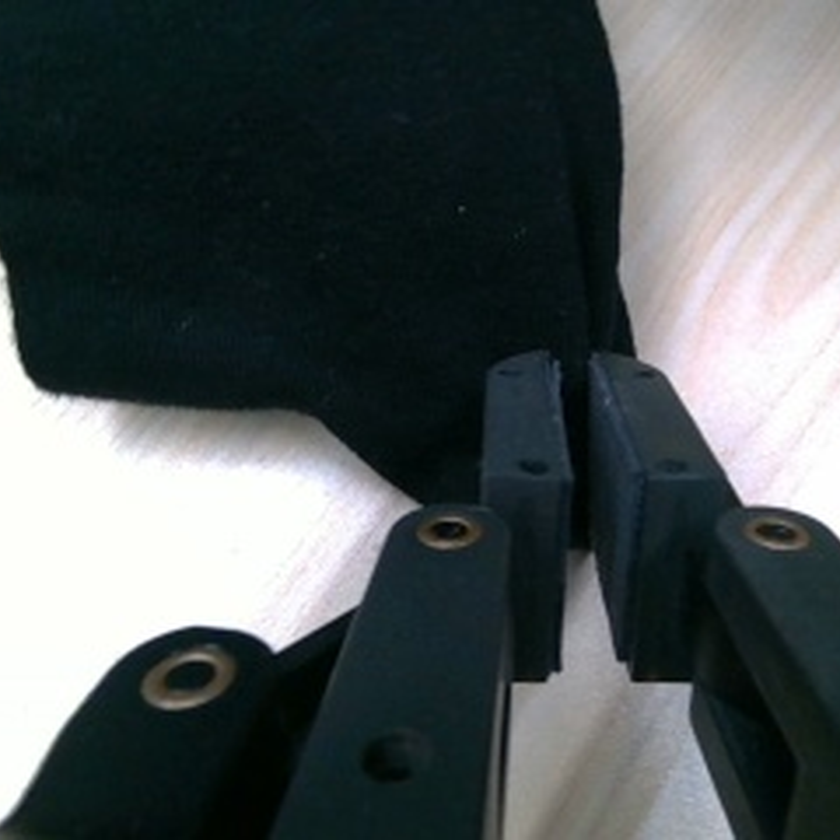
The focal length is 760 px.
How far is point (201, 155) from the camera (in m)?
0.09
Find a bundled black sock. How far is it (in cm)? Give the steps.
Pixel: (302, 183)
Edge pixels: (1, 250), (614, 250)
Size in pixels = 614 - 1 = 613 px
True size ≈ 8.4 cm
Distance = focal length × true size / size in pixels = 760 × 8.4 / 613 = 10.4 cm
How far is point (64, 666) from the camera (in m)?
0.11
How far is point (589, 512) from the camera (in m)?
0.10
